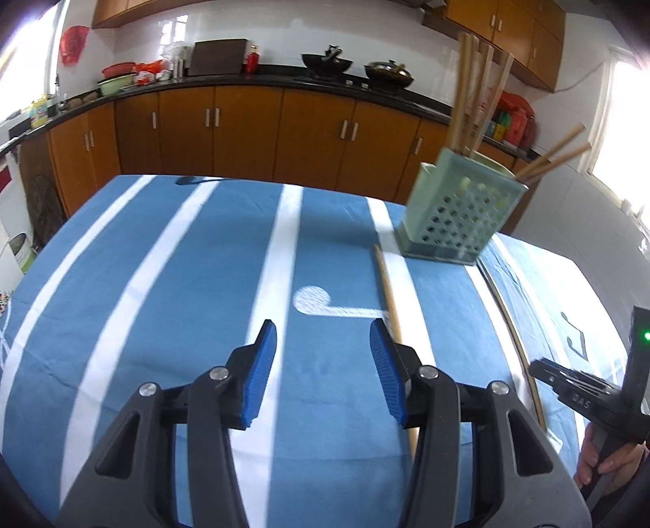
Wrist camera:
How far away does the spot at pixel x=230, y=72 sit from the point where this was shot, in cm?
I'd estimate 130 cm.
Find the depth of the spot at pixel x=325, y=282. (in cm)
Its depth is about 25 cm.
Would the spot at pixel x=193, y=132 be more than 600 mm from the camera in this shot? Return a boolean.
true
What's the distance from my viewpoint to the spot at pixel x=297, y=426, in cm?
Maybe 15 cm.
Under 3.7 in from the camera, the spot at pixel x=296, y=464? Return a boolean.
false
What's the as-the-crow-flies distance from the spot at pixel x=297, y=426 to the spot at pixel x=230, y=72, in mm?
approx 2010 mm
